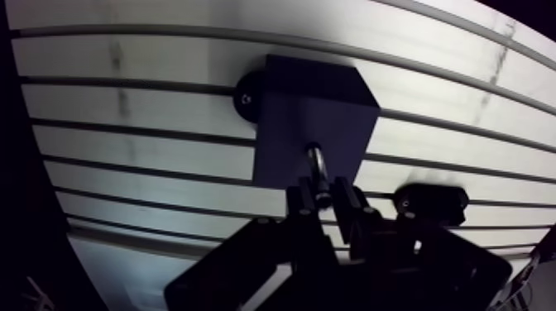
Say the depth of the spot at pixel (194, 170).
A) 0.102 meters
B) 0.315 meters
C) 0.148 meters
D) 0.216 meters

B

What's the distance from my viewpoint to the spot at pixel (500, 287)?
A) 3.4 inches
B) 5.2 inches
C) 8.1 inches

A

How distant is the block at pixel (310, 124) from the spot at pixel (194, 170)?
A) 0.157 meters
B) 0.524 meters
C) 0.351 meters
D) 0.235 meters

A

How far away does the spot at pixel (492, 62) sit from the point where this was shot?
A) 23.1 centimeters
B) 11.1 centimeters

A

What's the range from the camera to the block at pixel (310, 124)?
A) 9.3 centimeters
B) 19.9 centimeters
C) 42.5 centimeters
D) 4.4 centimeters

B

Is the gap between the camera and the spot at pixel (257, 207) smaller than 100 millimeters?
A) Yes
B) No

B

